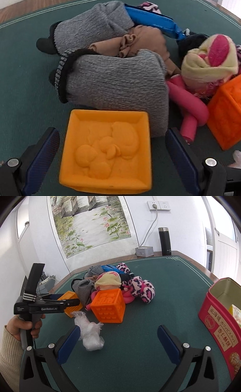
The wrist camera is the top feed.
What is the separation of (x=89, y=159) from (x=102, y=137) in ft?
0.06

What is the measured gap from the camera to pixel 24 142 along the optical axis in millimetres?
145

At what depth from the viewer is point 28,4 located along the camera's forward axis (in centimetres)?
38.5

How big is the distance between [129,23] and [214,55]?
10.5 cm

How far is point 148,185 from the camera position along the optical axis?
0.08 meters

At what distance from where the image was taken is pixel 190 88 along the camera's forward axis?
15.4 cm

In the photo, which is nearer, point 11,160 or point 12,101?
point 11,160

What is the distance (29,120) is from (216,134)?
0.21 meters

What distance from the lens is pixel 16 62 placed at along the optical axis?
217 millimetres

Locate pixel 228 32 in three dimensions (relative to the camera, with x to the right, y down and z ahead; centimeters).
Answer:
(26.3, -15.0, 30.5)

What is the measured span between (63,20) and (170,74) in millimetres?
254

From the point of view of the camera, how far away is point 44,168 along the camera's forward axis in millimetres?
82

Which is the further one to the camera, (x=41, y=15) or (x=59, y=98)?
(x=41, y=15)

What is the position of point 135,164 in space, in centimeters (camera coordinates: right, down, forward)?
(1.0, 4.0, 9.3)

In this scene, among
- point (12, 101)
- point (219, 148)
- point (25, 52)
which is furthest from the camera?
point (25, 52)

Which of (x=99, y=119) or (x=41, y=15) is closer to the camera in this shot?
(x=99, y=119)

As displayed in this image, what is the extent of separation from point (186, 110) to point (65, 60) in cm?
11.5

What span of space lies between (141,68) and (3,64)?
0.23 meters

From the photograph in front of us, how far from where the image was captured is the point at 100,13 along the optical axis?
150 mm

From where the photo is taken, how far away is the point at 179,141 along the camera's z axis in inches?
3.80

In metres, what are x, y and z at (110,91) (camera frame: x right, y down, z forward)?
(-0.007, -0.004, 0.118)

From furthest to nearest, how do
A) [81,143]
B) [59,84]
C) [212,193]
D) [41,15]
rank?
1. [41,15]
2. [59,84]
3. [81,143]
4. [212,193]

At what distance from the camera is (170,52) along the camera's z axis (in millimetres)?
239
